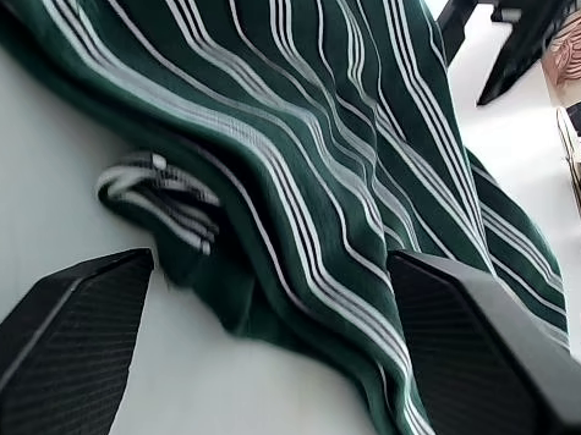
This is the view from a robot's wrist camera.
Q: Looking at this photo, would you say the point at x=203, y=62 is nearer to the camera than the point at x=472, y=203?
A. No
B. Yes
A: B
Q: Looking at this photo, would you say the point at x=352, y=434 is nearer to the camera than the point at x=146, y=215?
A. Yes
B. No
A: B
Q: Looking at this photo, would you say the point at x=429, y=220 is nearer to the camera than the folded shirt at pixel x=290, y=153?
A. Yes
B. No
A: B
Q: Looking at this photo, would you say the point at x=295, y=0 is nearer to the camera than the point at x=301, y=282?
A. No
B. Yes
A: A
Q: In three-dimensional space, how far apart are the folded shirt at pixel x=290, y=153 and the point at x=429, y=220?
A. 3.2 cm
B. 7.5 cm
C. 4.9 cm
D. 11.4 cm
A: D
